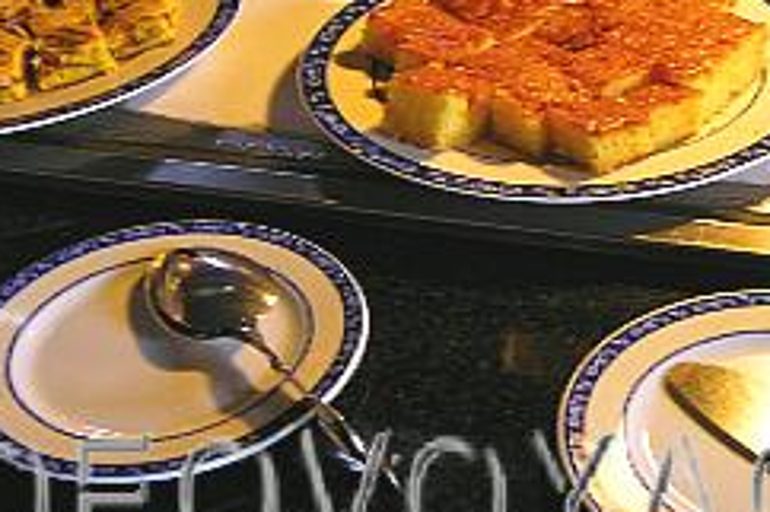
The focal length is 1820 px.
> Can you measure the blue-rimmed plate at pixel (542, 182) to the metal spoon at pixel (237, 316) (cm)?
15.9cm.
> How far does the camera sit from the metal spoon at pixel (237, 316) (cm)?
80.3cm.
